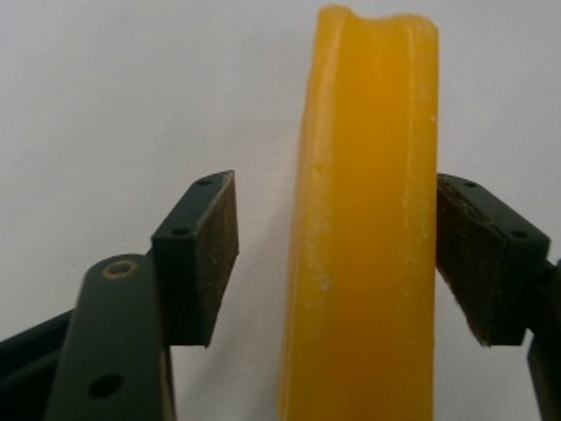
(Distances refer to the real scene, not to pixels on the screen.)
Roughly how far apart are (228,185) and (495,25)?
0.15 m

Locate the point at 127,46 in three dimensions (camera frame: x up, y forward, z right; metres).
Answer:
(0.068, 0.162, -0.063)

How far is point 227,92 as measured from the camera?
0.16 meters

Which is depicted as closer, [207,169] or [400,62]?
[400,62]

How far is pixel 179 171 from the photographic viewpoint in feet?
0.50

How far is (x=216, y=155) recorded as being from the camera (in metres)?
0.15

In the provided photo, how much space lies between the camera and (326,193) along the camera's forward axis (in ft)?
0.27

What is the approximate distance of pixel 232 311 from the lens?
0.14m

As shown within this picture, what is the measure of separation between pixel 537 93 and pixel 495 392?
0.416 feet

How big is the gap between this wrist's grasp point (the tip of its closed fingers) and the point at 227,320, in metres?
0.07

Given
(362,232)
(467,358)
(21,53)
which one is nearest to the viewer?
(362,232)

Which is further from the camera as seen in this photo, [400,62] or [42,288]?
[42,288]

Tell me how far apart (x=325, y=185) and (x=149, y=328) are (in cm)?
4.4

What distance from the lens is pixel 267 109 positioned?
0.518ft

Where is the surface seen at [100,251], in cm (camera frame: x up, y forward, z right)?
(-1.5, 14.7, -6.7)

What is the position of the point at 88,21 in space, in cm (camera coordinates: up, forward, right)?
(7.9, 16.4, -8.0)

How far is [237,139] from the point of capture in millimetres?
156

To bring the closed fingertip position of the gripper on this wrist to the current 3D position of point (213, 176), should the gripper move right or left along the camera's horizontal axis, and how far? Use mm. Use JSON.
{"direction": "left", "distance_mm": 31}

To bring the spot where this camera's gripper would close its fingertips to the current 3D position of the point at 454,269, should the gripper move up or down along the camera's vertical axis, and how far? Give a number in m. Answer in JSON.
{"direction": "down", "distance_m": 0.019}

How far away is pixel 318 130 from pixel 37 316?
0.12 metres

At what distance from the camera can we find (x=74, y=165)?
0.15 metres

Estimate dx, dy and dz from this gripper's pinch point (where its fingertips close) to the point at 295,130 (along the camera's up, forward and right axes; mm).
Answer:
(28, 49, -6)

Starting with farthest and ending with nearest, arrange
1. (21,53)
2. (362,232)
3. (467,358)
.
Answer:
(21,53), (467,358), (362,232)

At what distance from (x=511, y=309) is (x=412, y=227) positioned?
0.03 m

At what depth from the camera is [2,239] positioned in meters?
0.15

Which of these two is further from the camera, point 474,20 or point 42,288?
point 474,20
